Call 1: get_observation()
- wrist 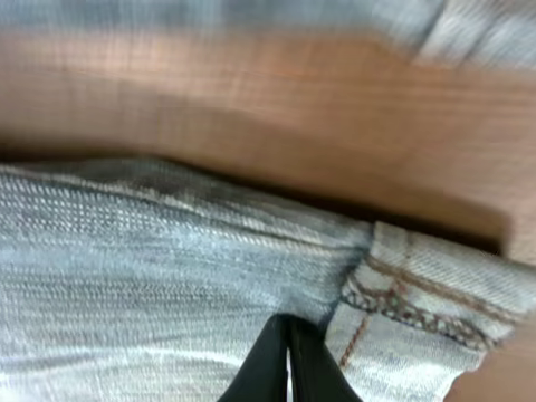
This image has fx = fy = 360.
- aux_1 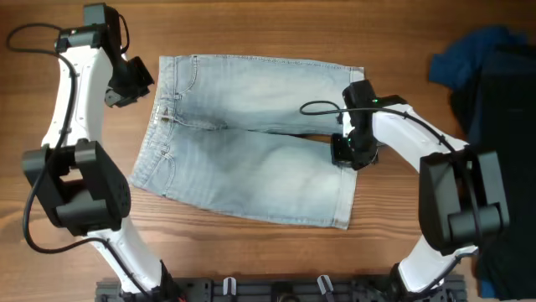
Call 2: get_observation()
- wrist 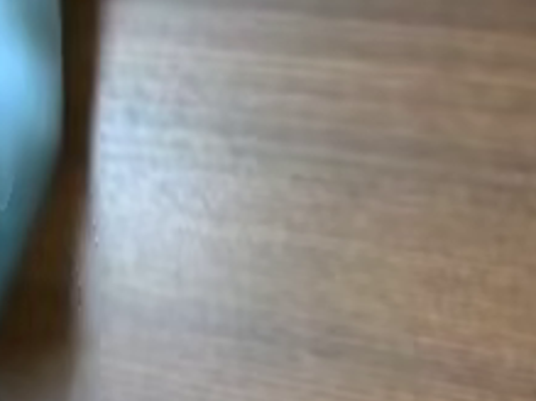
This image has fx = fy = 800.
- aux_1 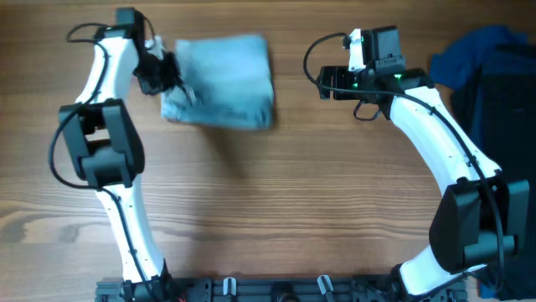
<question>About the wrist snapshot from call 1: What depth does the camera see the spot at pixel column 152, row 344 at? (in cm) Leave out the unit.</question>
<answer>10.7</answer>
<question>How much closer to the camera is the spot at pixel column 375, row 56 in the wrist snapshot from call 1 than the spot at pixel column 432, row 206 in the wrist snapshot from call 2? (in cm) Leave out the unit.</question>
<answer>16.9</answer>
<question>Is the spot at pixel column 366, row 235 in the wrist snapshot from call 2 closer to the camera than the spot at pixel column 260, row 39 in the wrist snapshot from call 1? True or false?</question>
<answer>false</answer>
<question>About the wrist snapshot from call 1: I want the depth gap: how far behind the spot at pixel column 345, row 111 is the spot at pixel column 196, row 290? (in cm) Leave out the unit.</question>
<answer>3.1</answer>
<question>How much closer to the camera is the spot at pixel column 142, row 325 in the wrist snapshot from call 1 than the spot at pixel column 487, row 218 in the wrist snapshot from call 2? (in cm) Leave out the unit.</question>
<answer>11.7</answer>
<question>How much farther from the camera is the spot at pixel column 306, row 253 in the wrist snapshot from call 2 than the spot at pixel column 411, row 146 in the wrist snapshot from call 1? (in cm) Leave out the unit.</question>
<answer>17.6</answer>
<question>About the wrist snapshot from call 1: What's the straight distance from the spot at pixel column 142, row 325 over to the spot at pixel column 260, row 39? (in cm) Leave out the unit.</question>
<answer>8.2</answer>
